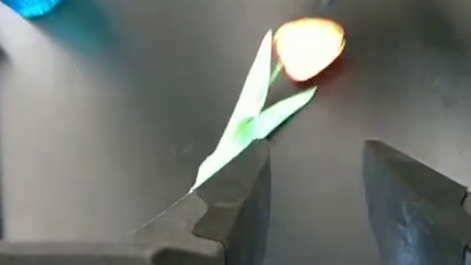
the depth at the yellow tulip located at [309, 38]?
0.249 m from the camera.

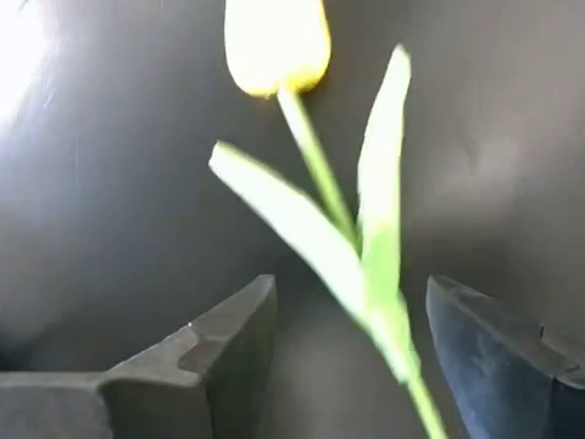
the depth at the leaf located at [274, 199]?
0.135 m from the camera.

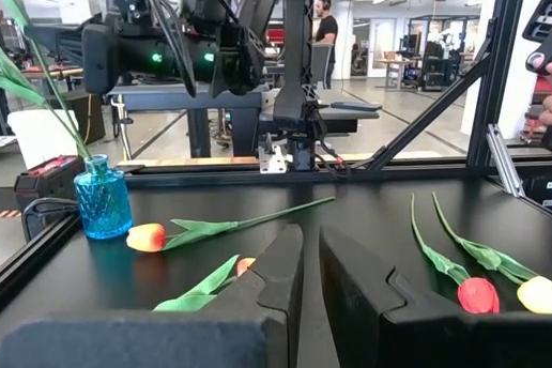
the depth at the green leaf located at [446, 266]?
0.365 m from the camera.

